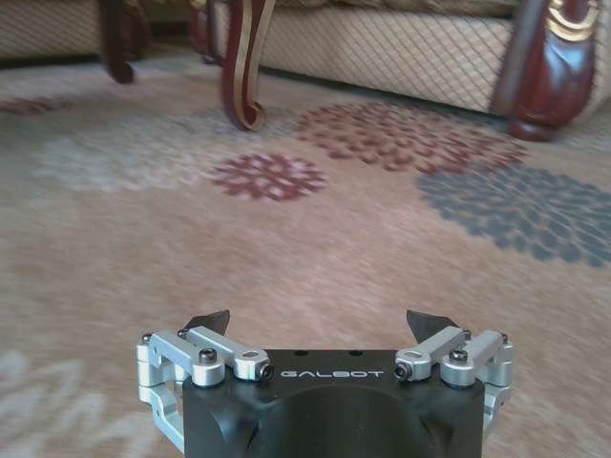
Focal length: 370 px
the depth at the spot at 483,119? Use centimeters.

102.1 cm

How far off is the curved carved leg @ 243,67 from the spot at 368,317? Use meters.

0.601 m

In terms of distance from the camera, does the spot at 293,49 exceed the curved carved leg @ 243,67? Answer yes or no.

yes

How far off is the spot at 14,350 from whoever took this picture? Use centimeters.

34.5 cm

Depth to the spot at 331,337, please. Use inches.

14.7 in

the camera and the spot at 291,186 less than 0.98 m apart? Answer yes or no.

yes

